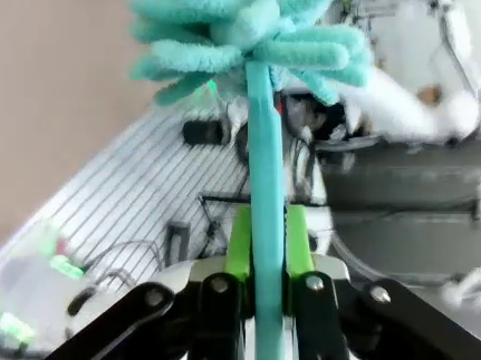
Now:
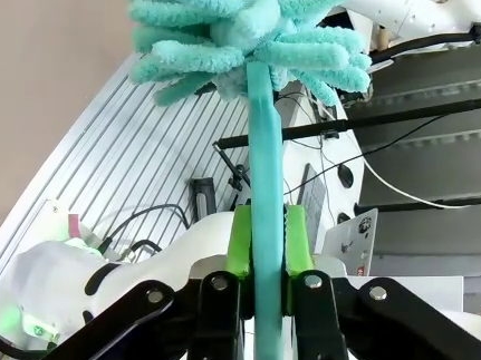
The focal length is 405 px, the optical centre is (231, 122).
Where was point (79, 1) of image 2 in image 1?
[108, 53]
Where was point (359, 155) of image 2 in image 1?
[327, 224]
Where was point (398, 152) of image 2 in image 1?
[367, 224]
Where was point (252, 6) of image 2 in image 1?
moved
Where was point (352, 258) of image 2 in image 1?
hidden
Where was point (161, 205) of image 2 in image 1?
[139, 240]
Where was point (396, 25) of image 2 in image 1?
[381, 119]
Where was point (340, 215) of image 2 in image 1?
hidden
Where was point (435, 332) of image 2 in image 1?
on the gripper
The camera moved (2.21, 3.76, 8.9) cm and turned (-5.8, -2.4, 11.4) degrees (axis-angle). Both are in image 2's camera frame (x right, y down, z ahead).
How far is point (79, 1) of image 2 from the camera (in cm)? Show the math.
Same point in image 1: (108, 53)
Lens distortion: too large to triangulate
Depth by eye ≈ 54.3 cm
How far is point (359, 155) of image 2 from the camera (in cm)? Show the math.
Same point in image 1: (327, 224)
Lens distortion: too large to triangulate
Depth by eye ≈ 159.6 cm
